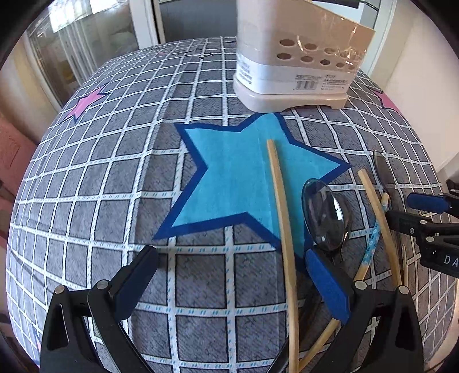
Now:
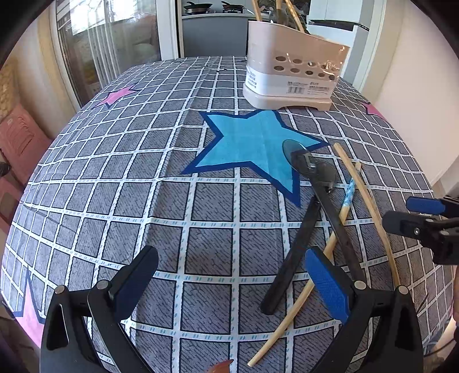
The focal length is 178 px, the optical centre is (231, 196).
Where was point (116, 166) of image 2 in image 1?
[82, 220]
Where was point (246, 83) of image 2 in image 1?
[237, 75]
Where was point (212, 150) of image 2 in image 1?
[193, 194]
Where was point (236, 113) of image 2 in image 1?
[225, 123]
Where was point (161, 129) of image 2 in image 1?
[126, 158]
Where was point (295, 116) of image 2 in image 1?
[305, 121]
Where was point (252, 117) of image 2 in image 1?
[248, 128]
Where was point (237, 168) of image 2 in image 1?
[229, 229]
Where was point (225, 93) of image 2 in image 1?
[210, 89]
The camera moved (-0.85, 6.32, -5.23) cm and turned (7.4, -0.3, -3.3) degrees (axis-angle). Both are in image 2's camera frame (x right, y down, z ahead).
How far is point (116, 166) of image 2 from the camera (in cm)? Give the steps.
In image 1: (82, 220)
Lens distortion: too large to triangulate
Depth by eye ≈ 17.0 cm
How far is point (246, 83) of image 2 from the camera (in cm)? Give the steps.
In image 1: (237, 75)
Lens distortion: too large to triangulate
Depth by eye ≈ 23.4 cm
